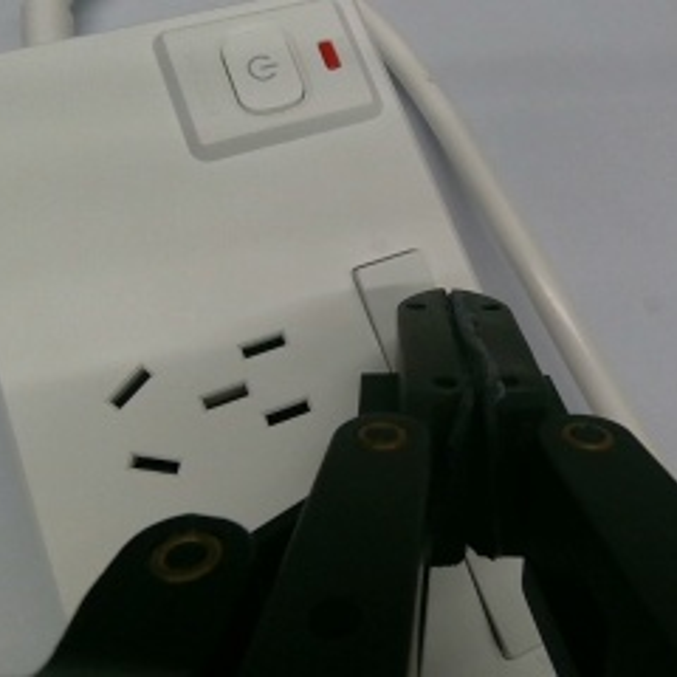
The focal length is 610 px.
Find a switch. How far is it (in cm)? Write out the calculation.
Position in the image: (258, 60)
Edges: (233, 79), (291, 57)
Size in the image = √((291 − 233)² + (79 − 57)²) = 62 px
True size ≈ 1.2 cm
Distance = focal length × true size / size in the image = 610 × 1.2 / 62 = 11.8 cm
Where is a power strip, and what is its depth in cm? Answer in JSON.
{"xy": [204, 221], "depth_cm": 11.2}
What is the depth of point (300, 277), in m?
0.113
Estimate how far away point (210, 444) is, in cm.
10.3
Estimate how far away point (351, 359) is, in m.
0.110
